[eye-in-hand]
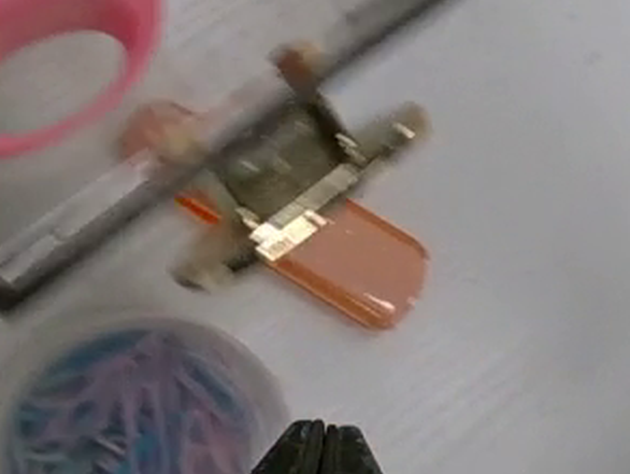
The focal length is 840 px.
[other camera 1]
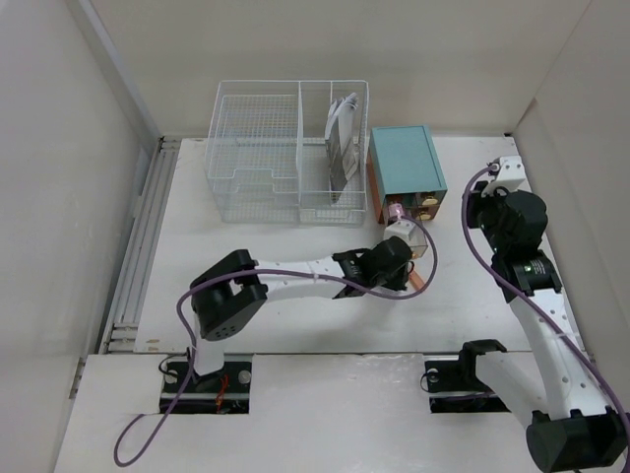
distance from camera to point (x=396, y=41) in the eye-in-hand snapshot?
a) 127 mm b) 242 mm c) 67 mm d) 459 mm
b)
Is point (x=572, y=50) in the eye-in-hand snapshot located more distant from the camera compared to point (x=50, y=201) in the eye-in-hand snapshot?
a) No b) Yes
b)
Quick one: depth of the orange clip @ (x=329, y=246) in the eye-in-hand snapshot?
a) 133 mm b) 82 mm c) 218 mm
c)
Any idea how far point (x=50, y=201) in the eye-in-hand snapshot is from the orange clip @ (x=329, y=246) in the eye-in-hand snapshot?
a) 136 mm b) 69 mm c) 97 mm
b)
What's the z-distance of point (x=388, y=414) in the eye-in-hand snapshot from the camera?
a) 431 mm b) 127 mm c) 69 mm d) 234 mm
d)
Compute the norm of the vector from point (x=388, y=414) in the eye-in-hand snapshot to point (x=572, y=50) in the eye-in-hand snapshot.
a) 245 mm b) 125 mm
b)
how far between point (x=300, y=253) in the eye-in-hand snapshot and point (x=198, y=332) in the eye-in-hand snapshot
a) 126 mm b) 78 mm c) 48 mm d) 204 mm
c)
